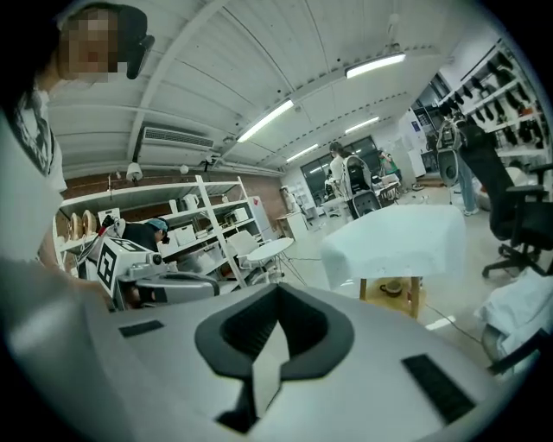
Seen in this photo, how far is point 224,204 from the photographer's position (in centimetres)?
219.3

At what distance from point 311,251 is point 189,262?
2.125 m

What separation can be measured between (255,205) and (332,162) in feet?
6.347

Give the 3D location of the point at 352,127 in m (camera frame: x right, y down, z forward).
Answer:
(2.379, -2.899, 3.265)

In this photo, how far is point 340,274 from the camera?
444mm

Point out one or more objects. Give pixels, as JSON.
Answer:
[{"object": "tablecloth", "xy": [399, 239]}]

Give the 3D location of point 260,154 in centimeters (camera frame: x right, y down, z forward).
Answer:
(-54.0, -211.5, 402.1)

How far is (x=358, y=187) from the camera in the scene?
4.764ft

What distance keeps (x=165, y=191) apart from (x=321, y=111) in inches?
147.46

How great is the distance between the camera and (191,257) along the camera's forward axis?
4.952ft

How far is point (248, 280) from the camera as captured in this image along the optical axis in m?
2.143

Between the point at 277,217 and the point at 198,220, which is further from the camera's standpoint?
the point at 277,217

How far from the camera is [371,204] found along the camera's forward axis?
135.7cm

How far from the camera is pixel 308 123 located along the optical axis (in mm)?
3028

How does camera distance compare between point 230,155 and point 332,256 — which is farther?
point 230,155

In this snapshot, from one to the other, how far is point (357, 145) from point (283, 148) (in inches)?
119.37

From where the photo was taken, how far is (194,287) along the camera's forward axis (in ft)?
0.413

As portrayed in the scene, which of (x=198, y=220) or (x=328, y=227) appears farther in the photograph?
(x=328, y=227)
